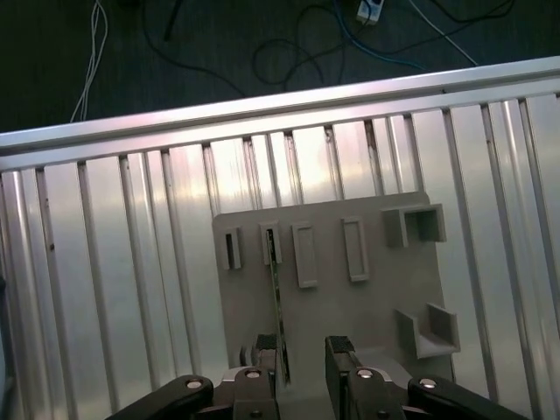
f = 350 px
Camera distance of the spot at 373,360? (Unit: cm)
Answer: about 29.9 cm
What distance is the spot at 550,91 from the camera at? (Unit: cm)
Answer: about 34.4 cm
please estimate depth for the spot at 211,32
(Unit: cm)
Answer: about 115.9 cm
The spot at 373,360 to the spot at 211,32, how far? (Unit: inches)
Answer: about 46.3 in
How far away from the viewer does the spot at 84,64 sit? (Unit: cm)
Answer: about 115.0 cm
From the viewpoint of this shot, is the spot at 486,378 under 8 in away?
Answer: no
